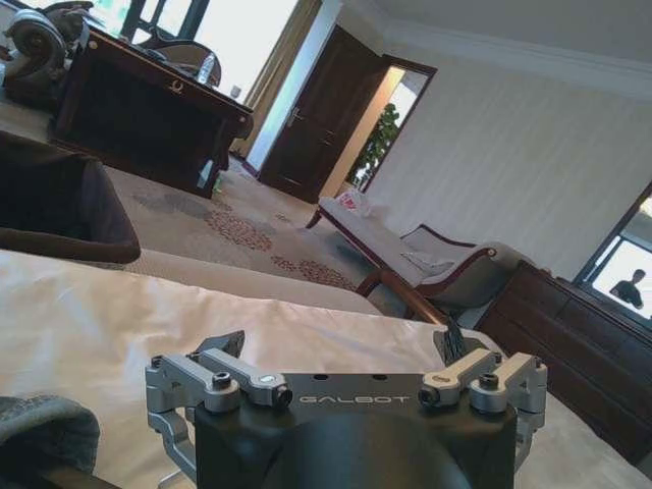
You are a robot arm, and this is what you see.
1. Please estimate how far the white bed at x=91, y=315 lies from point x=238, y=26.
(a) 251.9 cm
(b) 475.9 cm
(b) 475.9 cm
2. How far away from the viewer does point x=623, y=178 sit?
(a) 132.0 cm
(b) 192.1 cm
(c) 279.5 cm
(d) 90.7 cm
(c) 279.5 cm
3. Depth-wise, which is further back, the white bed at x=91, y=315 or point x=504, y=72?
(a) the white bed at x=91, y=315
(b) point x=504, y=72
(b) point x=504, y=72
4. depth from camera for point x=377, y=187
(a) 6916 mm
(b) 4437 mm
(b) 4437 mm
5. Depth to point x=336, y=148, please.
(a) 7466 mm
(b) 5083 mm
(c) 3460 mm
(b) 5083 mm
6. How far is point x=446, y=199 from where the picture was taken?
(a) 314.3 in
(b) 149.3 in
(b) 149.3 in
